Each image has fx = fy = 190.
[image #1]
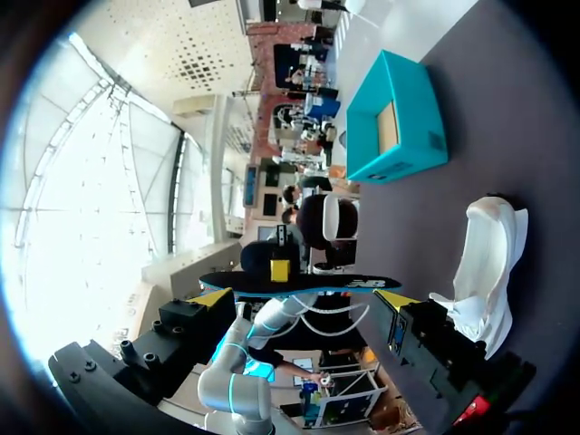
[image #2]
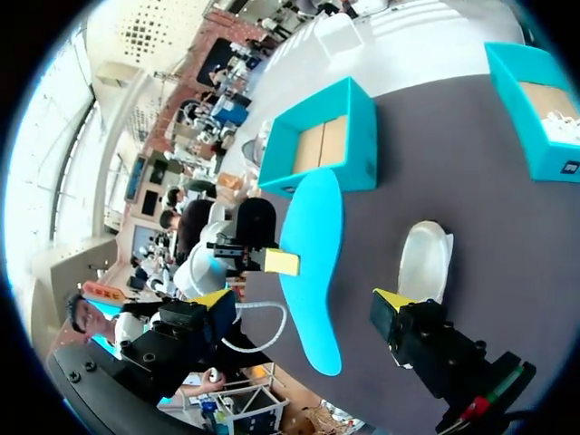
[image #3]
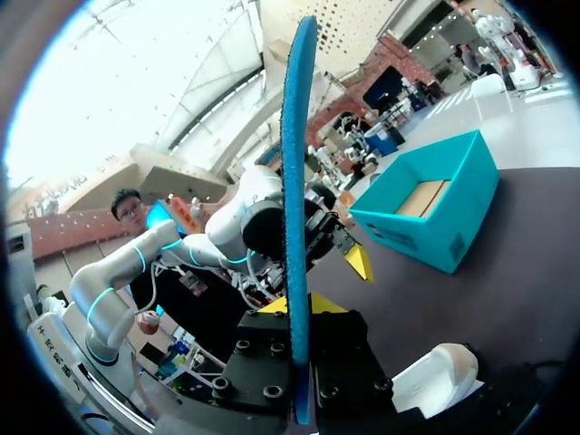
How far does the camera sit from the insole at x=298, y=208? 2.7 inches.
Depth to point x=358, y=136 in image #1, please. 26.1 inches.
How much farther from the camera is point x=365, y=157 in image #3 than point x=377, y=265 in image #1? 156.2 inches.
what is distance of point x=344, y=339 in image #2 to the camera 16.7 inches.
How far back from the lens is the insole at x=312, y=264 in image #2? 7.2 inches.
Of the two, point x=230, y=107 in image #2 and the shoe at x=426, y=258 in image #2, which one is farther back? Point x=230, y=107 in image #2.
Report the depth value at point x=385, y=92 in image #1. 19.1 inches.
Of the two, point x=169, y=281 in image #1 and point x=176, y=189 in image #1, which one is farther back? Point x=176, y=189 in image #1.
